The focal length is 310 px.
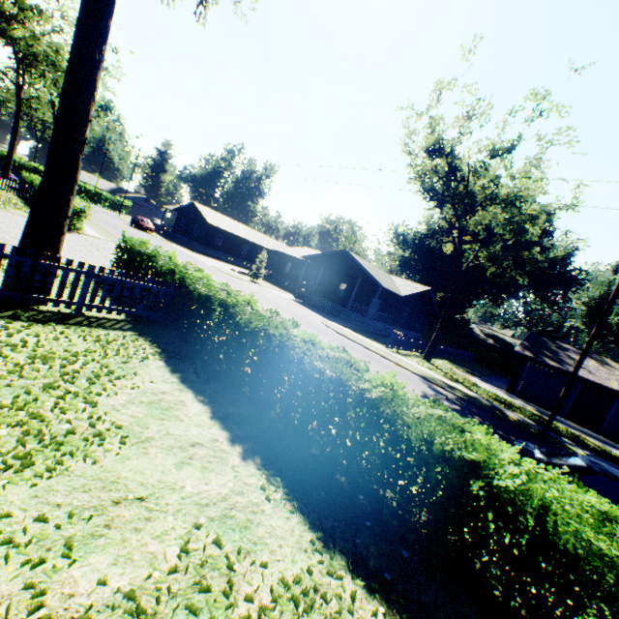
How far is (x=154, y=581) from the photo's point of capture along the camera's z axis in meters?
2.72

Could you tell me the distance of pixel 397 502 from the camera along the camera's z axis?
4.49 m

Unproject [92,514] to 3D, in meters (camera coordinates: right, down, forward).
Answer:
(-2.16, 2.03, 3.07)

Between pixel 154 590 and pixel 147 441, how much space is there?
2.03 m

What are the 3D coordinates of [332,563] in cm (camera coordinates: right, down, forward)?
(26, 296, 360)

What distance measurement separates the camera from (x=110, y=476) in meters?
3.62

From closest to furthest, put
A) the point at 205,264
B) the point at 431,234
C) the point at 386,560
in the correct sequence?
the point at 386,560 < the point at 205,264 < the point at 431,234

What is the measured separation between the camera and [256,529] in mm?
3691

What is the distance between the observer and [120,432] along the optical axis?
430 cm

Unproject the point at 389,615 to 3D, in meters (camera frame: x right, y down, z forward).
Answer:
(0.85, 3.26, 3.30)

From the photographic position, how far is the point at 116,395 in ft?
16.9

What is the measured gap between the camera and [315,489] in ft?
15.7

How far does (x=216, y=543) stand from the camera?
331 centimetres

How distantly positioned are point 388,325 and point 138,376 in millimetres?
29329

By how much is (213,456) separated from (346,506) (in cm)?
215

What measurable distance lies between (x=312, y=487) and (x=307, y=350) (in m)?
2.37

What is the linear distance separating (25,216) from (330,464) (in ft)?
75.6

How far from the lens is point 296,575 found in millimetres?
3238

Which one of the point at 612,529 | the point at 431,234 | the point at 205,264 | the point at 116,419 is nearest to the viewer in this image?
the point at 612,529

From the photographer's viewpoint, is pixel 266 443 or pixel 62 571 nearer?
pixel 62 571

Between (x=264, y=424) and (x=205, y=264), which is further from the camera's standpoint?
(x=205, y=264)

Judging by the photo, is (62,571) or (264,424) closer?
(62,571)

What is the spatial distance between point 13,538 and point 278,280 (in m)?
43.0
